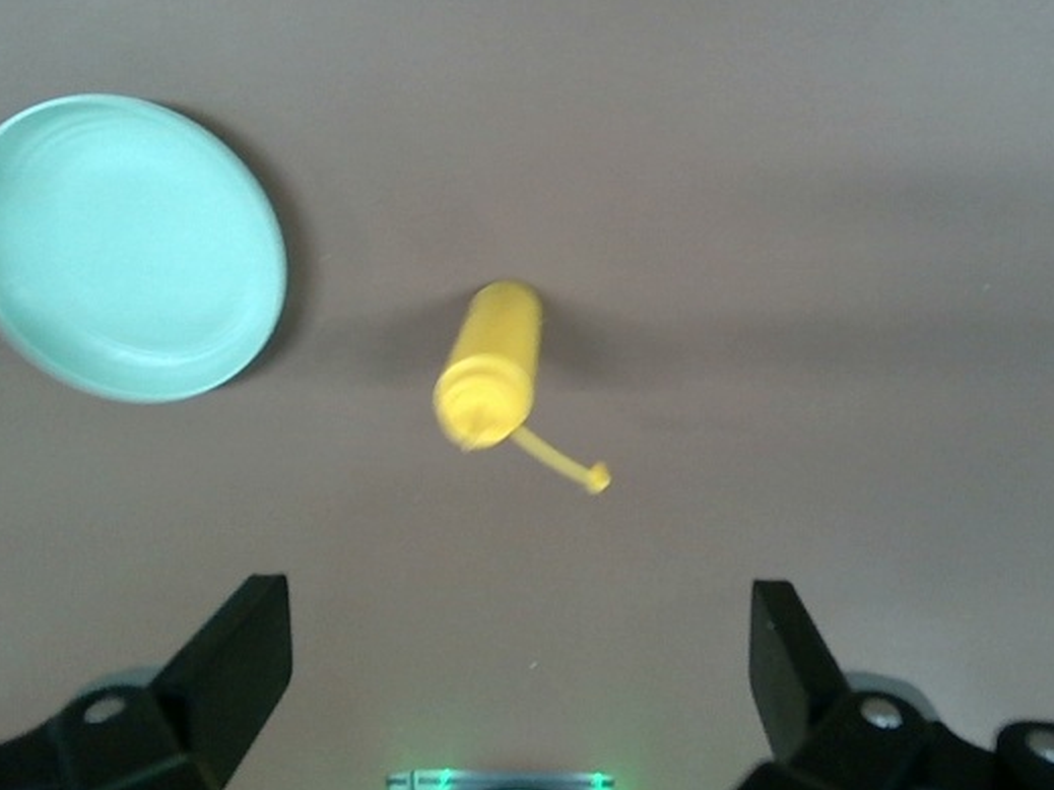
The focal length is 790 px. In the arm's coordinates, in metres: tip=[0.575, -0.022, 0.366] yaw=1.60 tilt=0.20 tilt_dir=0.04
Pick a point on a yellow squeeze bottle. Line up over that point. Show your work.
Yellow squeeze bottle: at (486, 380)
Where the gripper would land: (555, 226)
Offset right in the picture: about -0.032 m
Offset up in the picture: about -0.043 m
Picture right, in the arm's axes = (cos(yaw), sin(yaw)) = (cos(1.60), sin(1.60)) = (-0.029, 1.000)
Picture up, in the arm's axes = (-sin(yaw), cos(yaw)) = (-1.000, -0.029)
Move = offset right * picture right + offset up * picture up = -0.032 * (-0.029, 1.000) + (-0.043) * (-1.000, -0.029) = (0.044, -0.031) m
New position = tip + move = (0.575, -0.022) + (0.044, -0.031) = (0.619, -0.053) m
Length of the move = sqrt(0.044^2 + (-0.031)^2) = 0.054 m
Lined up before moving (within 0.02 m)? 0.054 >= 0.02, so no
